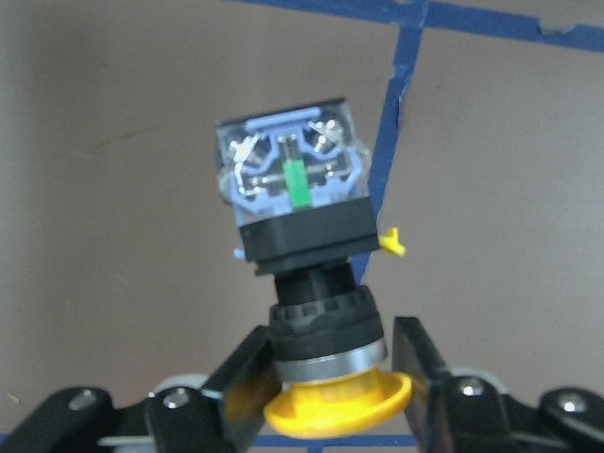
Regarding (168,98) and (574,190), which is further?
(574,190)

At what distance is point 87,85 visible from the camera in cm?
20.0

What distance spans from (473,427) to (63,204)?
190 millimetres

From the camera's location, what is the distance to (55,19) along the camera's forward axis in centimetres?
18.9

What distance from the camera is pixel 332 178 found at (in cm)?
12.1

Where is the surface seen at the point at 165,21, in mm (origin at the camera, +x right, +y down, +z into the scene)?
(-52, -78, 195)

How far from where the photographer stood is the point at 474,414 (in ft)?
0.317

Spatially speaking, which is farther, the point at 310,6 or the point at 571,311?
the point at 571,311

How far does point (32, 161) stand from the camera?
8.28 inches

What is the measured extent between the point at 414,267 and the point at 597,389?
157 millimetres

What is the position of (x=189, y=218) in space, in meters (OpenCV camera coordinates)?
(-0.051, -0.003, 0.230)

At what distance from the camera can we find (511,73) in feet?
0.726

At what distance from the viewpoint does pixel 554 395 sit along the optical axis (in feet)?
0.345

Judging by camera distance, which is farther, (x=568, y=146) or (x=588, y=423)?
(x=568, y=146)

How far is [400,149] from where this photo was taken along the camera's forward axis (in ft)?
0.753

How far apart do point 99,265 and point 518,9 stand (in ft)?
0.692

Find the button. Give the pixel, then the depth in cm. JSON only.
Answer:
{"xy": [309, 244], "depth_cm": 11.8}

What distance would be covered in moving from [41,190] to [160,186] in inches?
1.93
